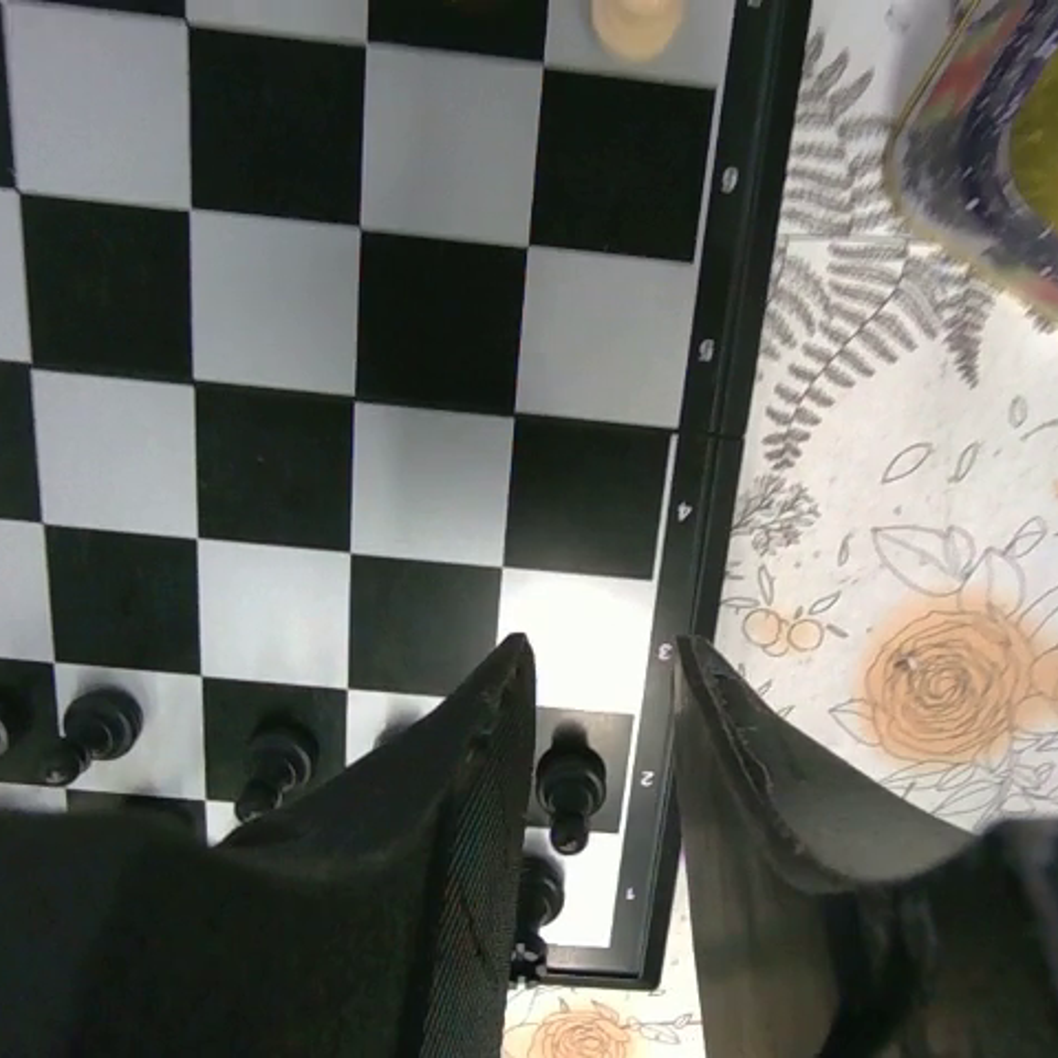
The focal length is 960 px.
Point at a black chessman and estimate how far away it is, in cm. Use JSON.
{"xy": [104, 715], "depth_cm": 20.2}
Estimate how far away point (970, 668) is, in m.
0.228
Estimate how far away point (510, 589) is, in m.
0.201
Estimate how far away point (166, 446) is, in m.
0.190
